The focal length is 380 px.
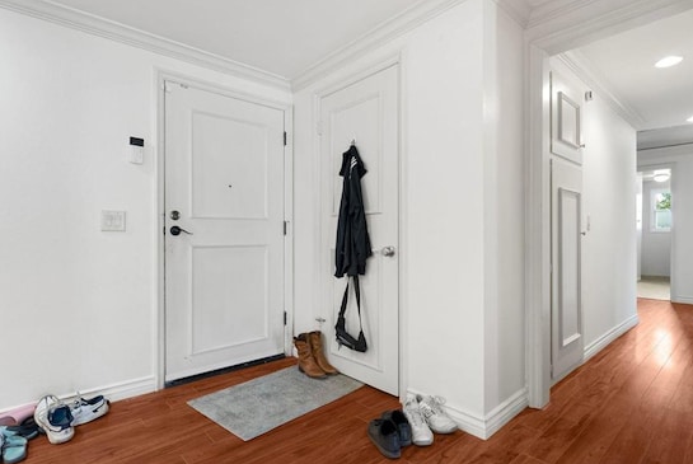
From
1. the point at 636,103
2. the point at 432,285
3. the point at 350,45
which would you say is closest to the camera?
the point at 432,285

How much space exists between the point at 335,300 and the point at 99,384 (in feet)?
5.04

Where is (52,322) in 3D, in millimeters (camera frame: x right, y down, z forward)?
(-1634, 502, 2109)

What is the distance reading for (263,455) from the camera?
1.74 metres

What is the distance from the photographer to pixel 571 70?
2745 millimetres

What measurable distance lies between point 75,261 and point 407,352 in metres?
1.99

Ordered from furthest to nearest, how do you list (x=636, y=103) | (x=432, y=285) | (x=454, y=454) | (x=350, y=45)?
(x=636, y=103) > (x=350, y=45) > (x=432, y=285) > (x=454, y=454)

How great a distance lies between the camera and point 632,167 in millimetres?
4127

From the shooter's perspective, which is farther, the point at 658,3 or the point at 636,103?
the point at 636,103

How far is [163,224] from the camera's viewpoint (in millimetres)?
2490

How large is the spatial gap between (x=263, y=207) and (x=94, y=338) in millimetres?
1398

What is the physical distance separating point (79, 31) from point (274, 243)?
5.96 ft

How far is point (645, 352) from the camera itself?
3205 millimetres

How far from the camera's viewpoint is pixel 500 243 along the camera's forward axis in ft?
6.51

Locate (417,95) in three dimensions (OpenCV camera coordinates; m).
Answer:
(0.41, -0.78, 2.16)

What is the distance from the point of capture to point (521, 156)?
217 centimetres

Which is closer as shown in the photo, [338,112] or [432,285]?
[432,285]

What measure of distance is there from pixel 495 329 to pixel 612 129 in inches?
109

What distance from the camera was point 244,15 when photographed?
2225mm

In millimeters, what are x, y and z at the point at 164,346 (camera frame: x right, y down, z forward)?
(-1201, 755, 2506)

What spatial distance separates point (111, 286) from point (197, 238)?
1.96 ft

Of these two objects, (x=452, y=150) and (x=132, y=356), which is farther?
(x=132, y=356)

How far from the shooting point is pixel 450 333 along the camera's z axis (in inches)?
79.3
